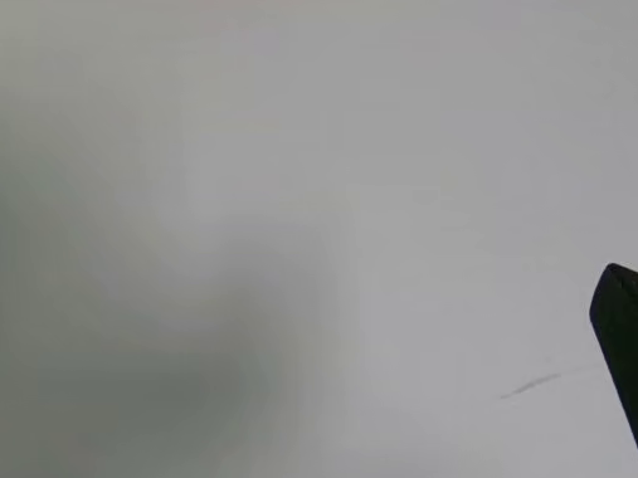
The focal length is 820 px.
Which one is farther, camera-wise: the spot at pixel x=395, y=5 or the spot at pixel x=63, y=316?
Answer: The spot at pixel x=395, y=5.
depth from camera for the spot at pixel x=25, y=141
Round it.
Answer: 0.29 meters.
Please verify whether the lens is less than 0.1 meters from the spot at pixel x=62, y=138.
Answer: No.
How far apart are the spot at pixel x=152, y=193 and the spot at pixel x=63, y=316 in real space, point to point? Round it.
Answer: 0.05 meters.
Depth estimate for the spot at pixel x=39, y=111, please. Round it.
Answer: 0.29 meters.
How distant is the spot at pixel x=62, y=138 from the spot at pixel x=420, y=330? Round it.
Answer: 0.14 meters.
How far away from the viewer does the spot at pixel x=420, y=330 sit? Round it.
Answer: 0.29 meters.
Where along the depth axis is the spot at pixel x=152, y=193, counting from the camera? Round it.
Answer: 0.29 meters.
